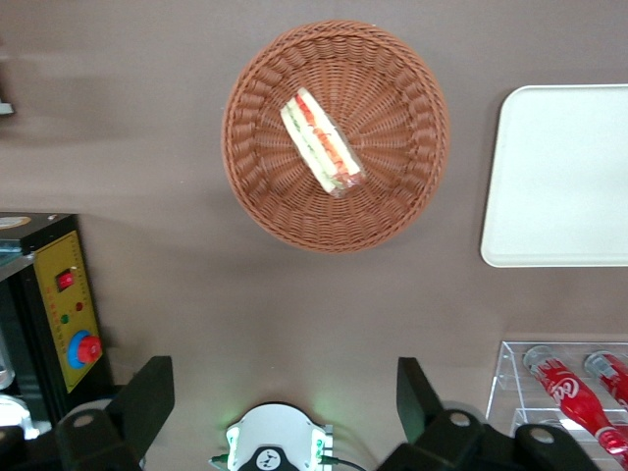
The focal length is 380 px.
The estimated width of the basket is 29.3 cm.
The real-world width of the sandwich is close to 5.4 cm.
